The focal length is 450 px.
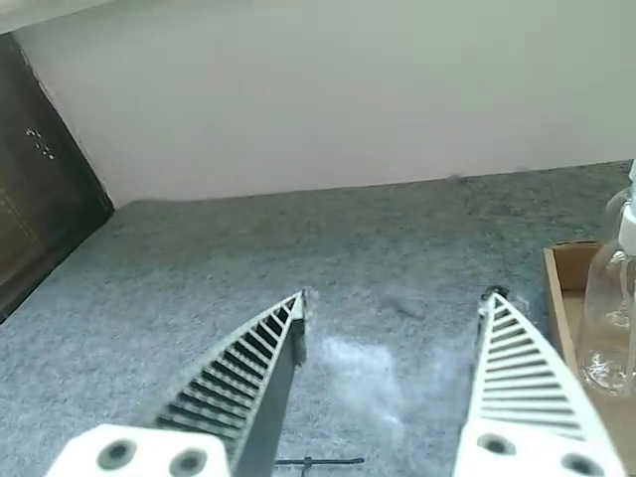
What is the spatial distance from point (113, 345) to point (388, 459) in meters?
0.27

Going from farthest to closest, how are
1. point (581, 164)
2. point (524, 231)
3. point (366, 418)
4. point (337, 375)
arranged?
point (581, 164)
point (524, 231)
point (337, 375)
point (366, 418)

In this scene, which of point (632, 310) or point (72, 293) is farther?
point (72, 293)

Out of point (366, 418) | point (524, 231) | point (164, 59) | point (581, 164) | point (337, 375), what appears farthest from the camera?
point (164, 59)

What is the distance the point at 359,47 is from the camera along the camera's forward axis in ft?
1.36

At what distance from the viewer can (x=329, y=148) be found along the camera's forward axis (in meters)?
0.49

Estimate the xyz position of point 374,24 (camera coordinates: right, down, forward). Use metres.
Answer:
(0.050, -0.189, 0.399)

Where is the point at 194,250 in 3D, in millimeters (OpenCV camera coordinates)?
(-134, 14, 490)

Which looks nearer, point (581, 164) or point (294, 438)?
point (294, 438)

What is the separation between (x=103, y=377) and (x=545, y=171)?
0.44 meters

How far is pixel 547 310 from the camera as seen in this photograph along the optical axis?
12.43 inches

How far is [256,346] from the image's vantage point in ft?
0.37

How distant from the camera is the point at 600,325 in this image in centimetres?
23.9

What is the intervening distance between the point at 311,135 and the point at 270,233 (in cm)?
11.4

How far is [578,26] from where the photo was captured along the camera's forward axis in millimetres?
363

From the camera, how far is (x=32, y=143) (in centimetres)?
52.0

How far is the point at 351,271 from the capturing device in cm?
39.8

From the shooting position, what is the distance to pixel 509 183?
440 mm

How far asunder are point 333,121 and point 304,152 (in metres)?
0.05

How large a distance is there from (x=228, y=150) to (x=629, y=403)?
17.09 inches

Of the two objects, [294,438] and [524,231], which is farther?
[524,231]

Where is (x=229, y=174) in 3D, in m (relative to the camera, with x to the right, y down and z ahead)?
(-0.107, -0.077, 0.543)

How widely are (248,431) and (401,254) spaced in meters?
0.32
